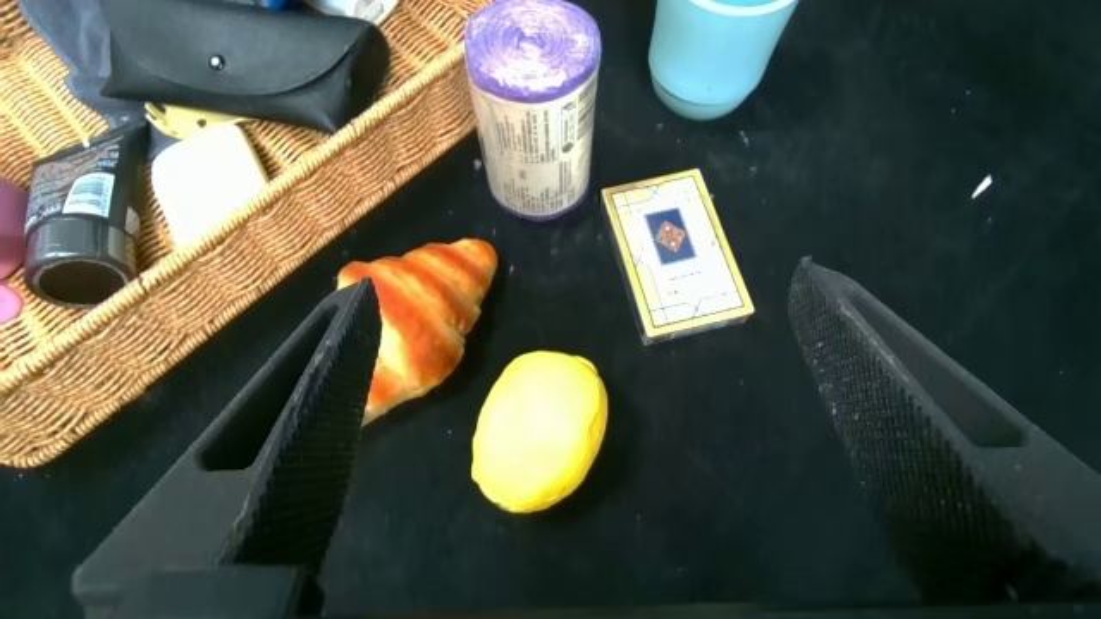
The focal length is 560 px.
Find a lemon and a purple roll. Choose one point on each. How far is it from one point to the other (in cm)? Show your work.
Lemon: at (544, 411), depth ≈ 25.3 cm
Purple roll: at (534, 36), depth ≈ 25.3 cm
Difference in the image plane ≈ 17.1 cm
Depth difference = 25.3 − 25.3 = 0.0 cm
Total distance = √(difference in the image plane² + depth difference²) = √(17.1² + 0.0²) = 17.1 cm
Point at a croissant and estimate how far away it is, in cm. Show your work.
Pixel: (430, 282)
Edge pixels: (413, 251), (440, 384)
Size in the image = √((440 − 413)² + (384 − 251)²) = 136 px
Physical size ≈ 7.5 cm
Depth = focal length × physical size / size in the image = 560 × 7.5 / 136 = 30.9 cm
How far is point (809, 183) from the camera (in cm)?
35.3
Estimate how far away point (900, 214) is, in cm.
34.2
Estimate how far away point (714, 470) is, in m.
0.290
